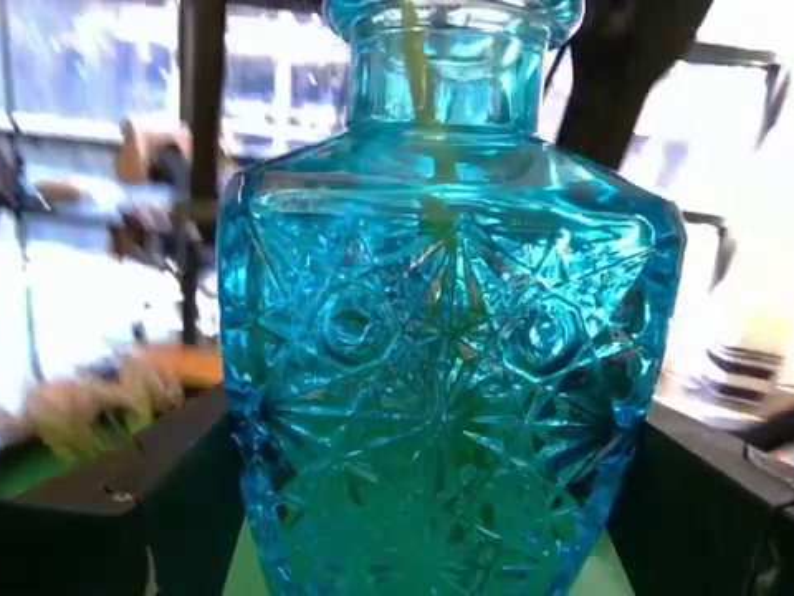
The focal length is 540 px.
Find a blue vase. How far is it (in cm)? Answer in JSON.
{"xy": [449, 262], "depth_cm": 7.4}
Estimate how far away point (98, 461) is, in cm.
6.7
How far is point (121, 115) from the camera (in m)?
2.936
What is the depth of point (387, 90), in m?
0.086
